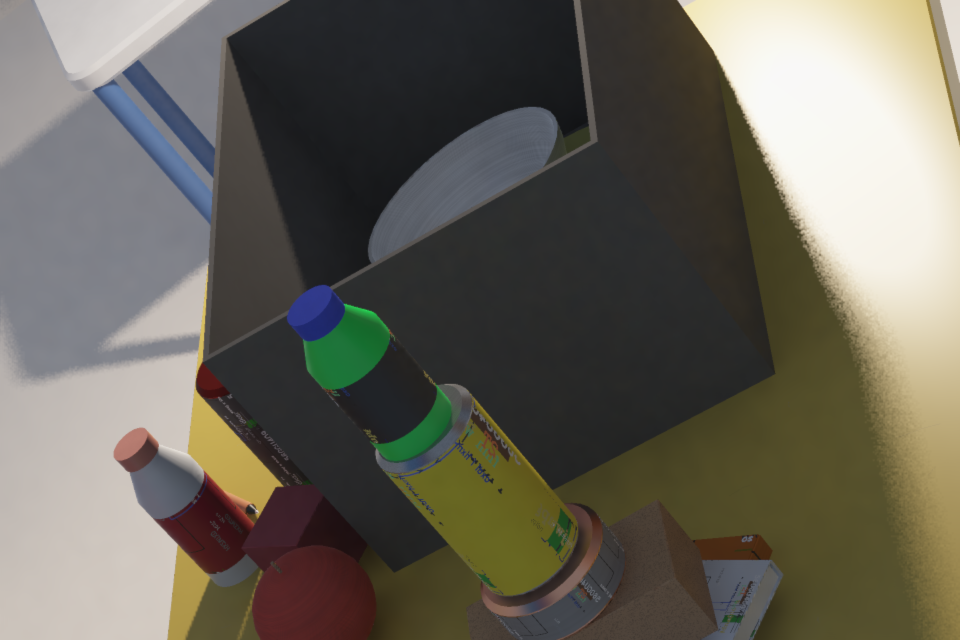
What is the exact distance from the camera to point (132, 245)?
417.0 cm

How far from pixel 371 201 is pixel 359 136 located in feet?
0.201

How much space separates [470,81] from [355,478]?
0.410 m

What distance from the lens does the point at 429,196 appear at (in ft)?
7.423

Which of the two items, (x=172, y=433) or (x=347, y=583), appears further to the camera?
(x=172, y=433)

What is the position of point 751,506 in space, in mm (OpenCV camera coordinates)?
(170, 117, 1887)

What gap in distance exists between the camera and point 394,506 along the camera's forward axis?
2.022m

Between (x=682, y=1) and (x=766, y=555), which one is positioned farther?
(x=682, y=1)

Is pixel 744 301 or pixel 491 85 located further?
pixel 491 85

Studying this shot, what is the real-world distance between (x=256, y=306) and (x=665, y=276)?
1.000 feet

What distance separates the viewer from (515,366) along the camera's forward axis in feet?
6.413

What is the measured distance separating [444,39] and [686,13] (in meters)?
0.183

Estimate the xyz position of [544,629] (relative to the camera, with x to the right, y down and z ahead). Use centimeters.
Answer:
(3.8, 18.0, 175.7)

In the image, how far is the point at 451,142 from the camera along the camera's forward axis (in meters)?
2.262

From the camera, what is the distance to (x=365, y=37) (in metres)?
2.263

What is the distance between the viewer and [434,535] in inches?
80.24

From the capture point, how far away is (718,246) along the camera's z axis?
1997mm

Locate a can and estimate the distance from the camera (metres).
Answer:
(487, 501), 1.711 metres
